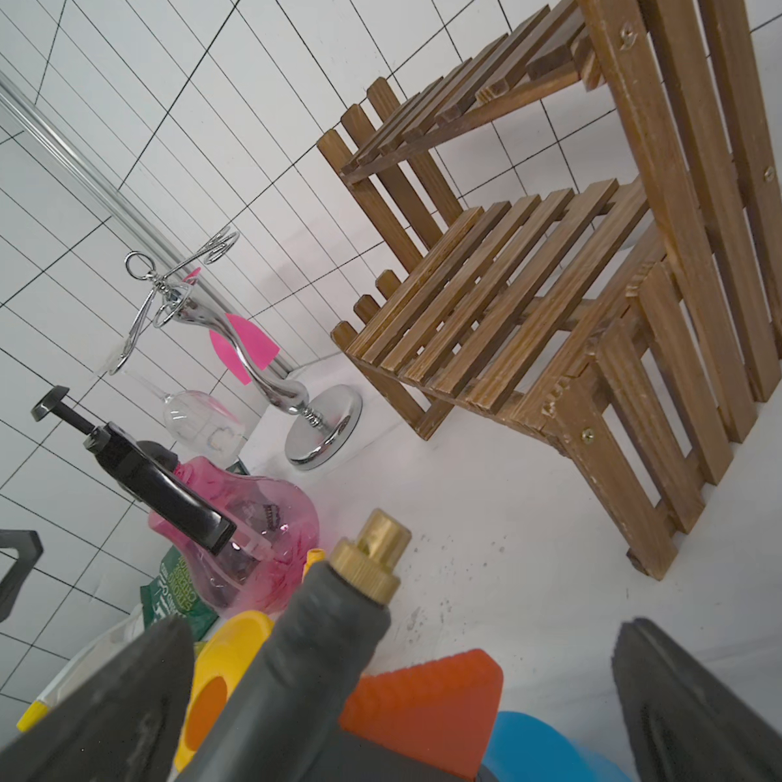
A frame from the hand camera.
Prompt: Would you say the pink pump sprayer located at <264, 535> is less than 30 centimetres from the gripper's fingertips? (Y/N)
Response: N

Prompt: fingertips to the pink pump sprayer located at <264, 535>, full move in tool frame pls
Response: 15.8 centimetres left, 25.9 centimetres down, 30.0 centimetres forward

